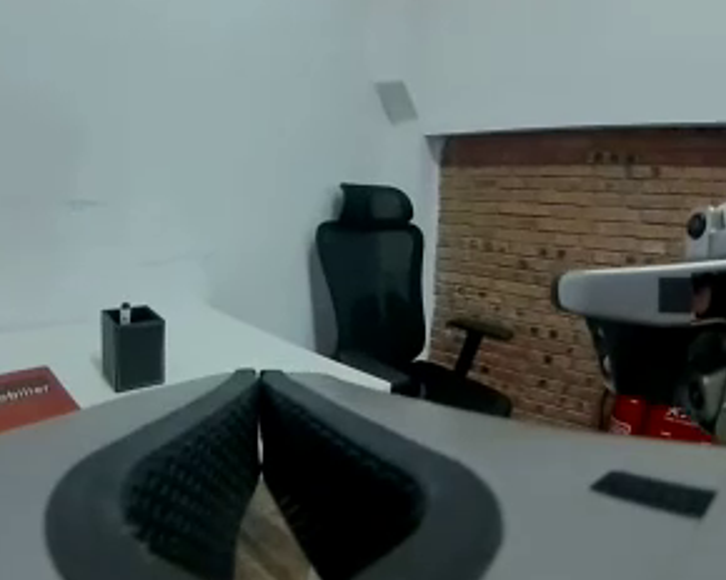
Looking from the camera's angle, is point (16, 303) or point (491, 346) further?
point (491, 346)

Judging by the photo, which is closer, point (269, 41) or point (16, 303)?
point (16, 303)

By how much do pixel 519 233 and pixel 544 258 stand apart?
0.498 ft

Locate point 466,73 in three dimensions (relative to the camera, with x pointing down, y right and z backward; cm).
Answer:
(-90.2, 49.8, -150.0)

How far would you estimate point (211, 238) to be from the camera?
976 mm

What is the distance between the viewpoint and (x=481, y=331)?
1.414 metres

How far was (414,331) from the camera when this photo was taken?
156.1 cm

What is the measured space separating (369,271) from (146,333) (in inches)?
38.22

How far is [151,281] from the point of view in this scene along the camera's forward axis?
0.847m

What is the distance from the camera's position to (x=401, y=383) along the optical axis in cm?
100.3

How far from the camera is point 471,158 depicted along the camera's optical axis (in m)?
1.737

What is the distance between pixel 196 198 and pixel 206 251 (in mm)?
152

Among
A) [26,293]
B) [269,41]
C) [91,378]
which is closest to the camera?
[91,378]

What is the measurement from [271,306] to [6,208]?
33.33 inches

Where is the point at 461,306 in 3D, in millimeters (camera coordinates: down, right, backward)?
(83, 472, -1897)

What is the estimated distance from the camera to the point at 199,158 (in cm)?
87.9

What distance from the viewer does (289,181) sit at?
1193mm

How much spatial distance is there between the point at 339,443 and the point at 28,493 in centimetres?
6.2

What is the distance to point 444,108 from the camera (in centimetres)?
158.2

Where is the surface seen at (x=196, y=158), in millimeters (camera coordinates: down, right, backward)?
(-337, -428, -874)

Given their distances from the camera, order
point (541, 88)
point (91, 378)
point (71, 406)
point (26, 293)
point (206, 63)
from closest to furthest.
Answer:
point (71, 406), point (91, 378), point (26, 293), point (206, 63), point (541, 88)

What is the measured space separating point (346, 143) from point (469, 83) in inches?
24.59

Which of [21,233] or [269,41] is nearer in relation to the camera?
[21,233]
